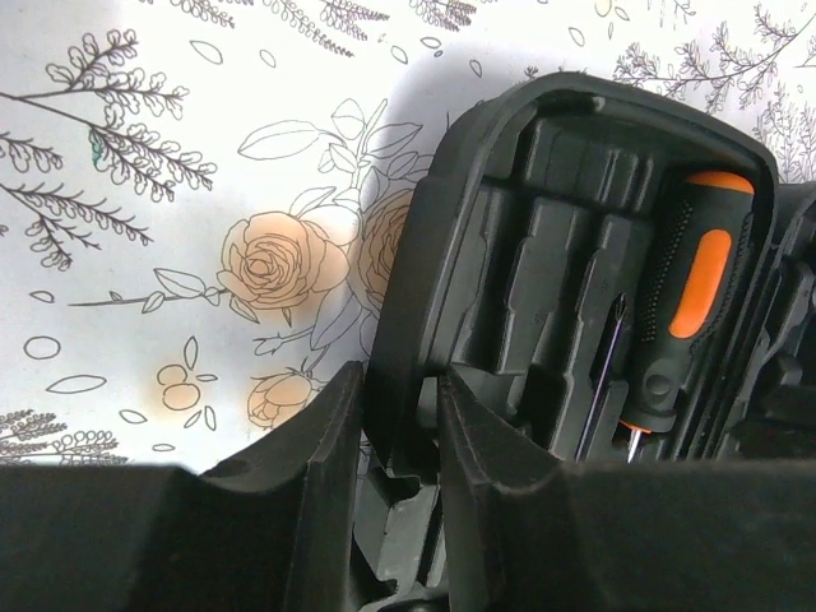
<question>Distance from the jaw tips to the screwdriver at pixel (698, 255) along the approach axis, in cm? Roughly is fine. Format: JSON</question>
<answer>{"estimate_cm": 4}</answer>
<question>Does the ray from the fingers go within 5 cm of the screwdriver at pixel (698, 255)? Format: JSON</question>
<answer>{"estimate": false}</answer>
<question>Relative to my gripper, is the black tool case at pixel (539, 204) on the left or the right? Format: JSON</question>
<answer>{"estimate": "right"}</answer>
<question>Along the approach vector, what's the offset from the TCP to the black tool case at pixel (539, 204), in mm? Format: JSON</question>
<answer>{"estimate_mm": 27}</answer>
